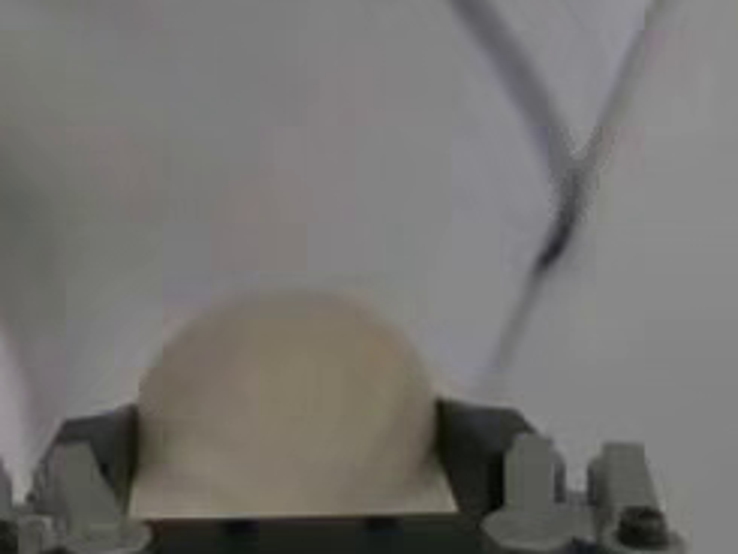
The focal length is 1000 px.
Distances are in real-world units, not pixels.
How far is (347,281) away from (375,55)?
0.105 m

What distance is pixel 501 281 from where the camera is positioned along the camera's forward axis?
1.643 ft

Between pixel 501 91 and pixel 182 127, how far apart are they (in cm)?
16.1

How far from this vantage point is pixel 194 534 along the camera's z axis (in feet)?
0.513

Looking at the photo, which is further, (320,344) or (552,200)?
(552,200)

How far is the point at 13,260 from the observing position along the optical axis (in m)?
0.396

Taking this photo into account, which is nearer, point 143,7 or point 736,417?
point 143,7

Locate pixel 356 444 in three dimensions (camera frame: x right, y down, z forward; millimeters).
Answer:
(-3, 38, 232)

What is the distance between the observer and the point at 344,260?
46.3cm

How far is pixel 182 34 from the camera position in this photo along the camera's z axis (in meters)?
0.417

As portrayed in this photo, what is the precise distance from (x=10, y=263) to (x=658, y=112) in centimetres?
32.7

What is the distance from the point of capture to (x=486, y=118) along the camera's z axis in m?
0.486

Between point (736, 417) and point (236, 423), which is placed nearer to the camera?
point (236, 423)

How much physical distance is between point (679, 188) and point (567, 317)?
0.091m

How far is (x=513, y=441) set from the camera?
22.2 centimetres

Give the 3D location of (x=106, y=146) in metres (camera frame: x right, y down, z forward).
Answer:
(-0.110, -0.055, 0.408)

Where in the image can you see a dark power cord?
(504,37)

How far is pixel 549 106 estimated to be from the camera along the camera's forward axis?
0.501 meters
